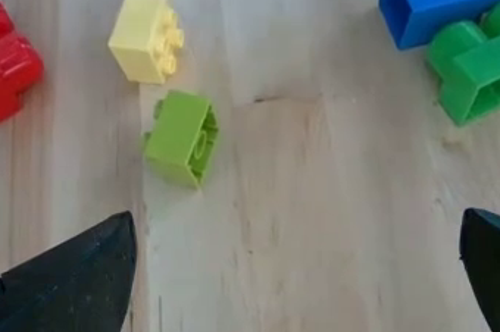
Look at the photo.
1. If this photo were printed on thin paper and viewed through the back against a light, would the yellow brick at pixel (144, 43) appear to the right or left of the green brick at pixel (494, 59)?
right
2. If the box drawn around the green brick at pixel (494, 59) is expanded until it covers the yellow brick at pixel (144, 43) too, which vertical edge of the box stays where it was, the right or left one?
right
